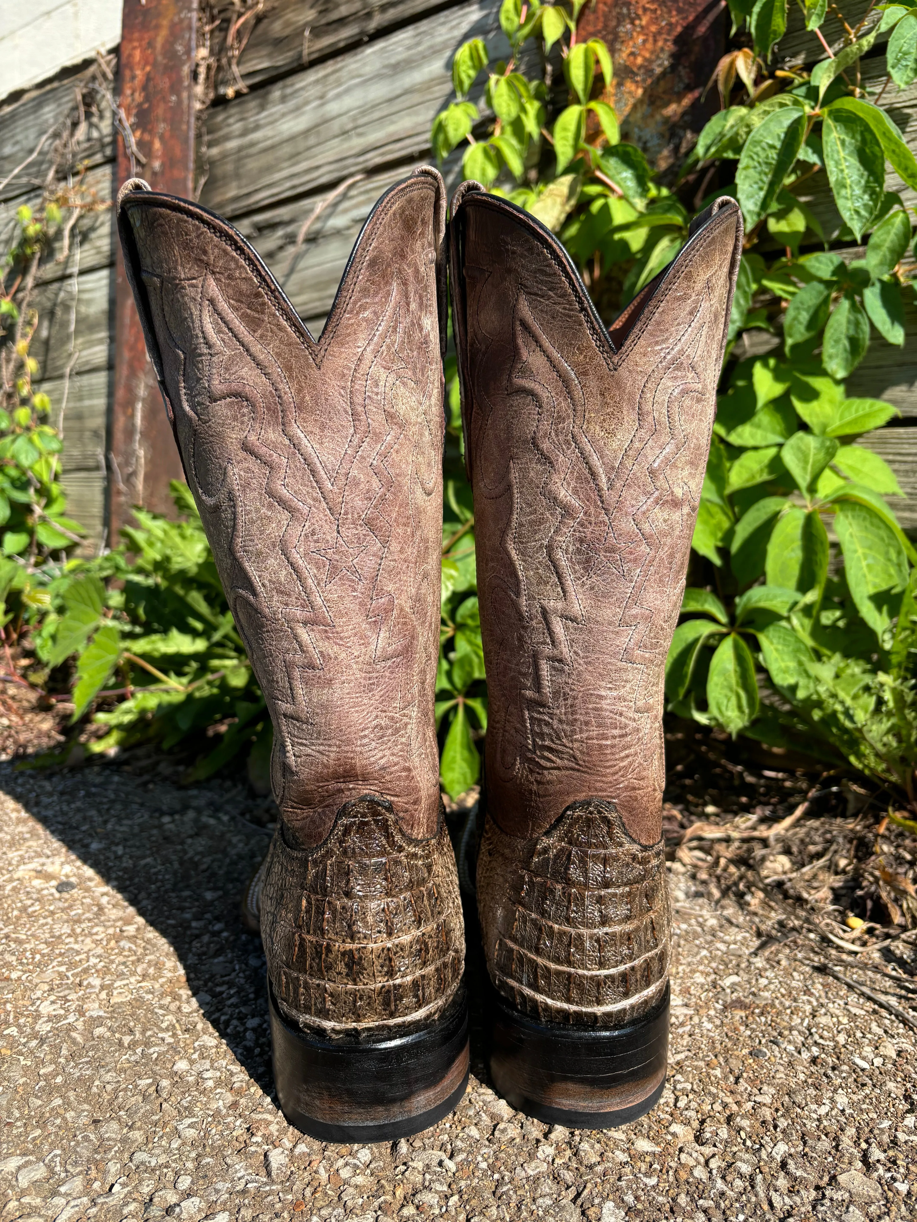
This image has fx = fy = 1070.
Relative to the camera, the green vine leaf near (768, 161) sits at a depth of 530 millimeters.
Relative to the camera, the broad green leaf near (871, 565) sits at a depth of 549 millimeters.
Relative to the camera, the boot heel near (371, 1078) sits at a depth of 367 millimeters.
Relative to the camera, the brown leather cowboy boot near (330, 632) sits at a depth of 378 millimeters.
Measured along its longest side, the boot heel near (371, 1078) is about 66 millimeters.
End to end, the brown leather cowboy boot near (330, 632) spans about 331 millimeters.
